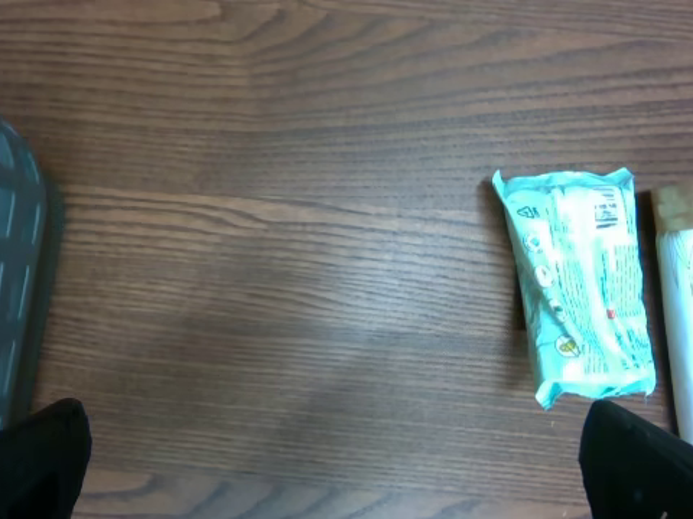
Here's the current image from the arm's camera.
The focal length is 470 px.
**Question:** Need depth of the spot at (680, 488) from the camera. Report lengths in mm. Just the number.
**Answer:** 66

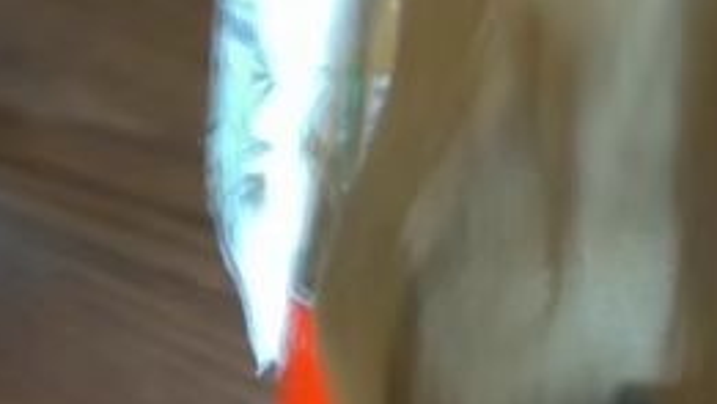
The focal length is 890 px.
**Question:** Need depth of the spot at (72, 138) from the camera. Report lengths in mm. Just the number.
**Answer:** 301

